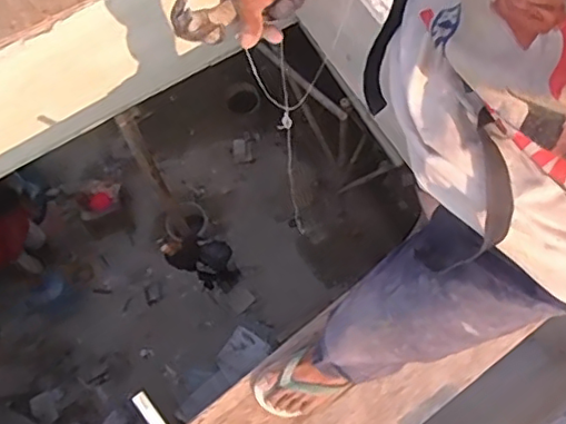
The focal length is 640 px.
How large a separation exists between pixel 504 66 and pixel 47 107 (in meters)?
1.86

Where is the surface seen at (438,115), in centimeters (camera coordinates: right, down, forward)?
(12.0, -7.4, 47.9)

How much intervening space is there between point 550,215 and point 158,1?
156.7 centimetres

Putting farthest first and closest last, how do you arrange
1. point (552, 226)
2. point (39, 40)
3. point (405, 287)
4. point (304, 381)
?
point (39, 40), point (304, 381), point (405, 287), point (552, 226)

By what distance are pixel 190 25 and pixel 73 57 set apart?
1.25 metres

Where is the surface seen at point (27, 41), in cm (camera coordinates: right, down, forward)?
(-65.0, -43.9, 168.4)

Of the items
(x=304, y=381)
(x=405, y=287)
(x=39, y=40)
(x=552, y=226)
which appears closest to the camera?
(x=552, y=226)

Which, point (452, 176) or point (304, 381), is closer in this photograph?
point (452, 176)

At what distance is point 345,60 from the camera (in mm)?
2133

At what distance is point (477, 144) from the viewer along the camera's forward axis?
1.560 ft

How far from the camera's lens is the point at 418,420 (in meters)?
1.33

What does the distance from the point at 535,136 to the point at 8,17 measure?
1629mm

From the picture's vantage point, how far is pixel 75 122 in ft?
7.01

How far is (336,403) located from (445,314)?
731 mm

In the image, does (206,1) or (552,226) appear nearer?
(552,226)

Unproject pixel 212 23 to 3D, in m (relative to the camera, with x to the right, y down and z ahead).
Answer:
(-0.081, -0.219, 0.740)

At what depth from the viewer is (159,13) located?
6.125 ft

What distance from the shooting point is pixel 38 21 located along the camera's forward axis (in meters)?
1.67

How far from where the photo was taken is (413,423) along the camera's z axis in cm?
132.4

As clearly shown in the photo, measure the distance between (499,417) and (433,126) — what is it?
2.05 m

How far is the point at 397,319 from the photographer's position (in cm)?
70.4

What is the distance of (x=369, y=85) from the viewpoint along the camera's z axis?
64.3 centimetres

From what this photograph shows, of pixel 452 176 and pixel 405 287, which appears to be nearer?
pixel 452 176
